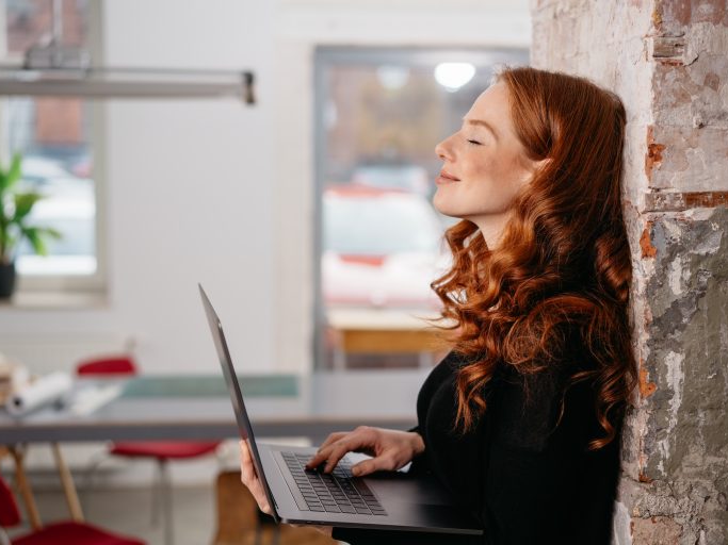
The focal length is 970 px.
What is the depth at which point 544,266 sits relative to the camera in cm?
144

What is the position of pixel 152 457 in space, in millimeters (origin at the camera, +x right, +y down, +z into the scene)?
(-903, 791, 4139)

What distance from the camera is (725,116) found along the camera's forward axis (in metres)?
1.38

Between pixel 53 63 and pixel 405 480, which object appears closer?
pixel 405 480

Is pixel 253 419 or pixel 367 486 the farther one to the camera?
pixel 253 419

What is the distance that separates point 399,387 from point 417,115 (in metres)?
2.37

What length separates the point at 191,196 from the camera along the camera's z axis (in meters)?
5.12

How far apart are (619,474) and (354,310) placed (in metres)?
4.40

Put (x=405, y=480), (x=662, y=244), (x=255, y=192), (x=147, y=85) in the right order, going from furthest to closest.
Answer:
(x=255, y=192)
(x=147, y=85)
(x=405, y=480)
(x=662, y=244)

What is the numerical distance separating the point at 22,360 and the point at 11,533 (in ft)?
3.06

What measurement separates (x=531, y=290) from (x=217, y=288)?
3.90m

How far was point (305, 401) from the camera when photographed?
3620mm

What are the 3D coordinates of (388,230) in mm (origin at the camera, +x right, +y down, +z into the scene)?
(148, -255, 5847)

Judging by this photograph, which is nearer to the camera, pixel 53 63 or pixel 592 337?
pixel 592 337

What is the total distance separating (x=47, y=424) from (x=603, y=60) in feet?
8.08

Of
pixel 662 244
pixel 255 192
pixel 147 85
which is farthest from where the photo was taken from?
pixel 255 192

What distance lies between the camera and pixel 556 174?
1428 millimetres

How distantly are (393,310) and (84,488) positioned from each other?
6.76 feet

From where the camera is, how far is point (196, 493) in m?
5.16

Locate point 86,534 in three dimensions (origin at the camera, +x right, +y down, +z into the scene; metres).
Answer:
(-0.85, 0.81, 2.98)

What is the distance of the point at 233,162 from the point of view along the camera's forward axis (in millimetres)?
5119

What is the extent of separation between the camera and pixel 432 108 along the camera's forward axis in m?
5.81

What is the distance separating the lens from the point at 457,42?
5397 millimetres
